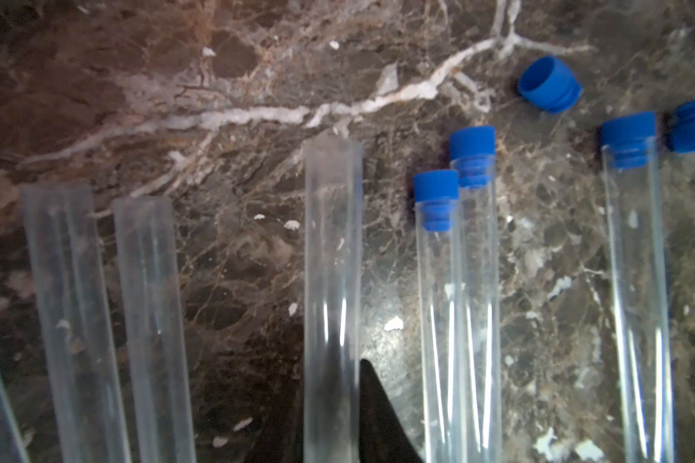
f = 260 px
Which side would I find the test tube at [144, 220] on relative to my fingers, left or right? Left, no doubt.
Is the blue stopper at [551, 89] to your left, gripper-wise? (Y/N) N
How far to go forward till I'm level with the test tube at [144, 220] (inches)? Something like 0.7 inches.
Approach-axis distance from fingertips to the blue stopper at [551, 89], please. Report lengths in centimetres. 5.1 centimetres in the pointing direction.
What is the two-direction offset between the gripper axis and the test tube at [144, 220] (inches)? It's 2.4 inches left and 1.9 inches up.
